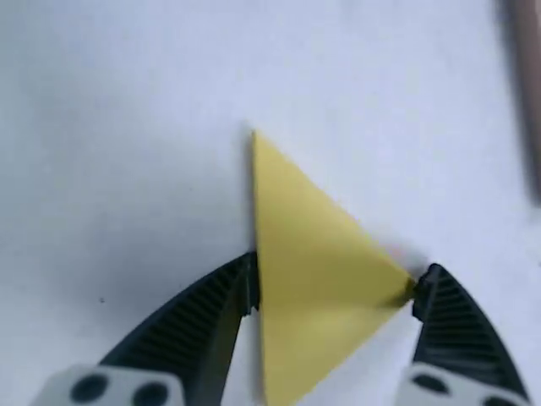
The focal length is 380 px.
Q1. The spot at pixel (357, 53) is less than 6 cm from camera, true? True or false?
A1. false

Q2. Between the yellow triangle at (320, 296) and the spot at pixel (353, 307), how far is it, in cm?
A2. 1.3 cm or so.

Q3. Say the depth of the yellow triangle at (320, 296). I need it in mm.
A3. Its depth is about 137 mm.

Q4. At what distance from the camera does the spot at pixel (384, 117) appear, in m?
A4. 0.138 m.

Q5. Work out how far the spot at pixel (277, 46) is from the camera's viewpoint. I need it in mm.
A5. I'd say 126 mm.

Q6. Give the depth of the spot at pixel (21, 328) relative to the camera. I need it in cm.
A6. Maybe 14.7 cm.

